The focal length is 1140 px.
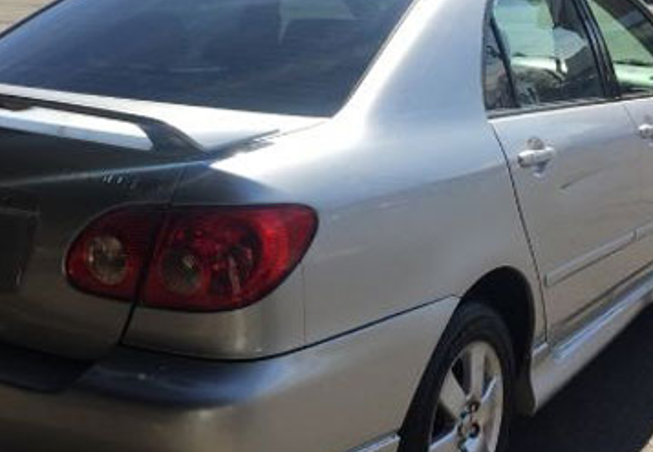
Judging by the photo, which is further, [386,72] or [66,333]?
[386,72]

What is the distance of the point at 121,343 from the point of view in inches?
96.7

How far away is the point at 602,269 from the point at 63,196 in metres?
2.01

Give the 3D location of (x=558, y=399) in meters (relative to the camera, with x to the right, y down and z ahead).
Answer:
(0.83, 0.62, 4.08)

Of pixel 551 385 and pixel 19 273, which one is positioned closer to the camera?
pixel 19 273

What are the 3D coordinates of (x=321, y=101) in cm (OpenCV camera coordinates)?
(-1, -32, 291)

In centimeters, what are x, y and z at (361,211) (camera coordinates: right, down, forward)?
(8, -3, 261)

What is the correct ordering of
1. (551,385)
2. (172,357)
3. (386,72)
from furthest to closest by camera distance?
(551,385) > (386,72) > (172,357)

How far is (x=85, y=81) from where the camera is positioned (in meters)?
3.25

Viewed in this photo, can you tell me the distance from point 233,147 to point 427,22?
888 mm

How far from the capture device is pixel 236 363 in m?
2.38

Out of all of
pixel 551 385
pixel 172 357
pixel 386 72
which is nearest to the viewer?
pixel 172 357

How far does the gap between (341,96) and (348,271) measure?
1.86 feet

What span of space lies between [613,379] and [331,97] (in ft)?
6.31

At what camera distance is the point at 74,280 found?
249 cm

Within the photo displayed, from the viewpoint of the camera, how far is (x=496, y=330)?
3144mm

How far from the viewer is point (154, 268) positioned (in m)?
2.40

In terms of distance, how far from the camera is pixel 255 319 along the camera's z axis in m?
2.38

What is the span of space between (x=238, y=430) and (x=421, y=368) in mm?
613

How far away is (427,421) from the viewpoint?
9.42 ft

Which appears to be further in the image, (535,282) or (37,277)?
(535,282)

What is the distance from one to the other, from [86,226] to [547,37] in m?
1.92

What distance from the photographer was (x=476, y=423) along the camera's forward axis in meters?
3.19
